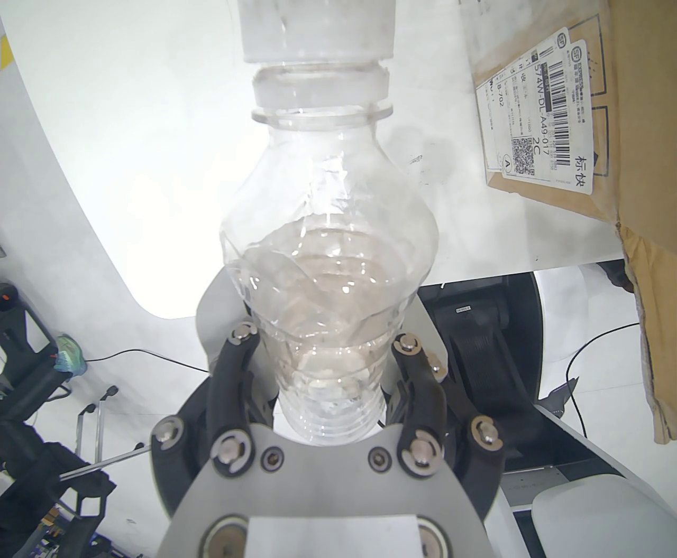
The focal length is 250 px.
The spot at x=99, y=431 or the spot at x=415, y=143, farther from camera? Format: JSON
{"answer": "spot at x=99, y=431"}
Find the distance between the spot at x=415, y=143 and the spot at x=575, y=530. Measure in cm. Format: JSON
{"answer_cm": 48.2}
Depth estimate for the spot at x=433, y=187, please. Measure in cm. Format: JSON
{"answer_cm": 26.7}
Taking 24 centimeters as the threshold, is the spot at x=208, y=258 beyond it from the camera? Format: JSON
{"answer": true}
